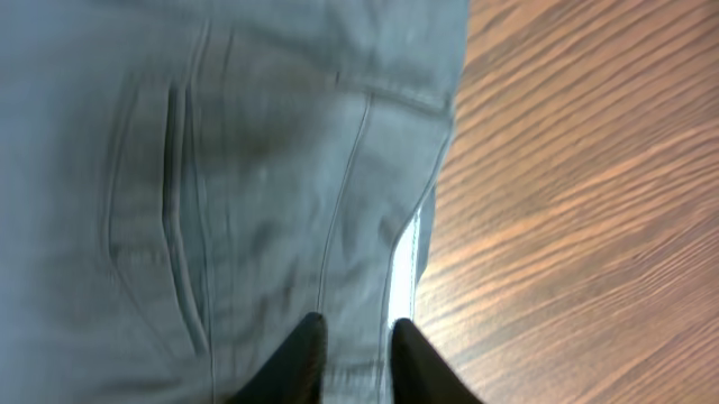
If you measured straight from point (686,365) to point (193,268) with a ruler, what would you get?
0.396 m
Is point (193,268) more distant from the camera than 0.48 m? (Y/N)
N
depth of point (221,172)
0.187 m
